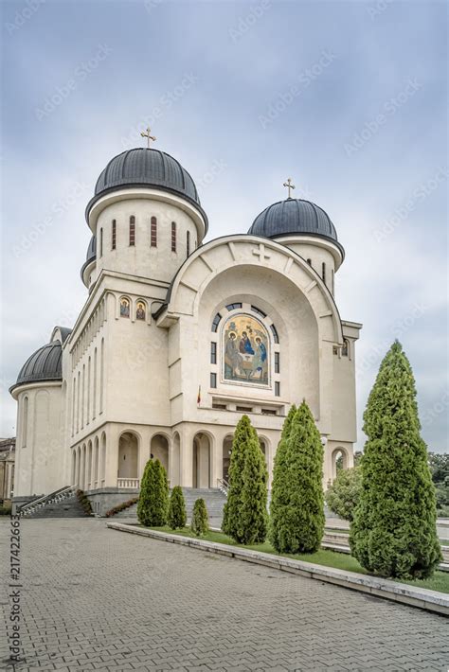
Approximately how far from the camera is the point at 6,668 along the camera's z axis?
485cm

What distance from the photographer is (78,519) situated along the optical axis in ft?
85.6

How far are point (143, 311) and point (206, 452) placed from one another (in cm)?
815

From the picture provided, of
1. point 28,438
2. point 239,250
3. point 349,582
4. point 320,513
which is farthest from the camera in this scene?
point 28,438

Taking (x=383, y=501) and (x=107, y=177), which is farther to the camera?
(x=107, y=177)

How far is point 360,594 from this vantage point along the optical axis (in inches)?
311

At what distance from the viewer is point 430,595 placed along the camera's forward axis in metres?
6.99

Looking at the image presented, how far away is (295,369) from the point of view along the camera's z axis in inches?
1332

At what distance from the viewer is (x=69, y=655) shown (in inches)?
205

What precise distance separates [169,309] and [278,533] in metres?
19.1

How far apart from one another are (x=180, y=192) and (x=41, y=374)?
55.7ft

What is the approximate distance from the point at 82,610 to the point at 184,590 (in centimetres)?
166

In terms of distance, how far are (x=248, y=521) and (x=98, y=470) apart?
1930 centimetres

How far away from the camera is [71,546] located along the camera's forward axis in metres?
13.8

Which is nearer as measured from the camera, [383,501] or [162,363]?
[383,501]

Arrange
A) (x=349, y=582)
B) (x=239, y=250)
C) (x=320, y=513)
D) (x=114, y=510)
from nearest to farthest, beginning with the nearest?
(x=349, y=582), (x=320, y=513), (x=114, y=510), (x=239, y=250)

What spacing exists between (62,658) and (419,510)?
200 inches

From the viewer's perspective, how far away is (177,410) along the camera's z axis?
2942 cm

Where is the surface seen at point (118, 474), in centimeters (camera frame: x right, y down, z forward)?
(-555, 729, 3192)

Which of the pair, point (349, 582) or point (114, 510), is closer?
point (349, 582)

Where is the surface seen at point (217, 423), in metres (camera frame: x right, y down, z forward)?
(-0.34, 4.25, 29.47)

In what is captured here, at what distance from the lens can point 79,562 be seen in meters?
11.0

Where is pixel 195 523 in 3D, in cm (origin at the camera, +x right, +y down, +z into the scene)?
(-71, 461, 1491)
